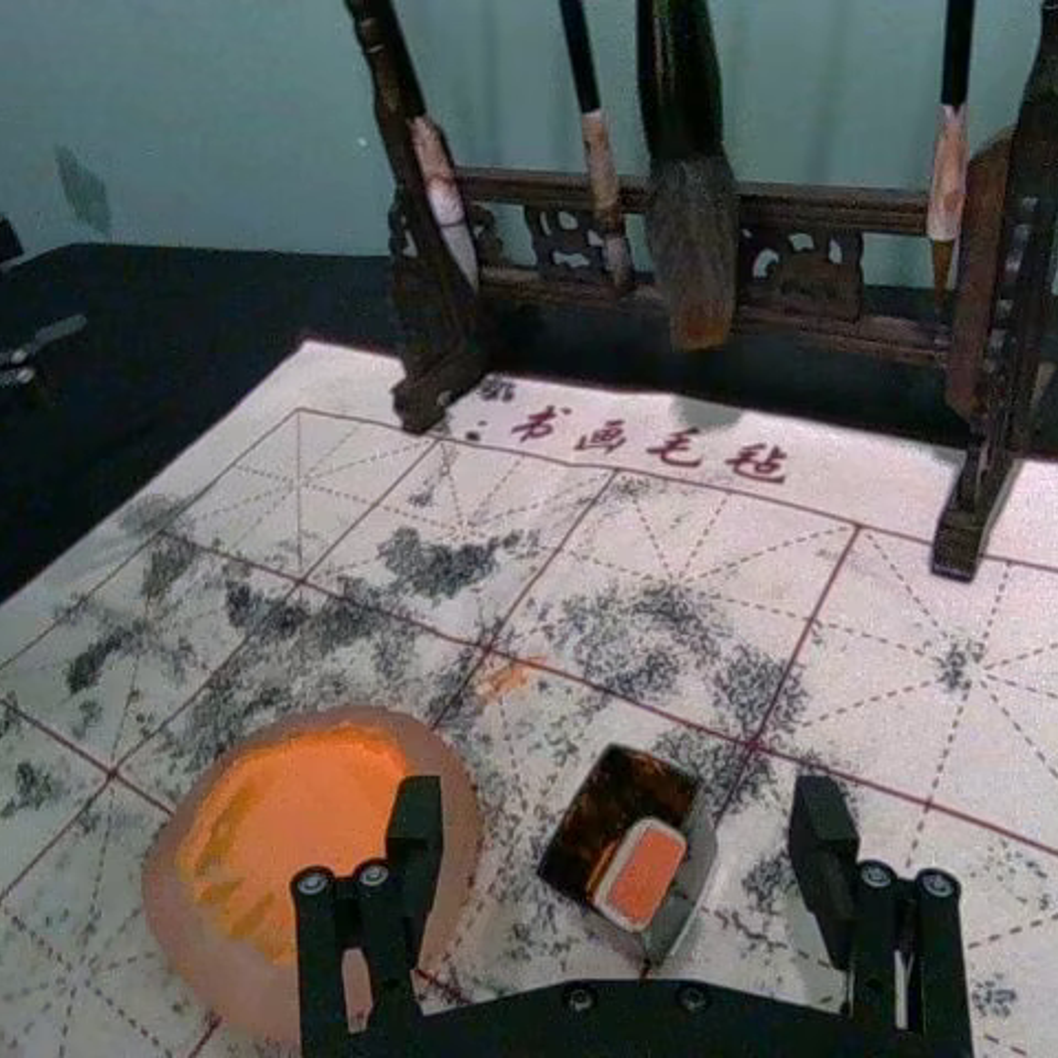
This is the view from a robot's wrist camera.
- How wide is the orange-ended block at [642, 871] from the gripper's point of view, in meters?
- 0.012 meters
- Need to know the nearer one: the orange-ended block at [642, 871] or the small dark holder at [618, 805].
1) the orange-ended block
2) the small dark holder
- 1) the orange-ended block
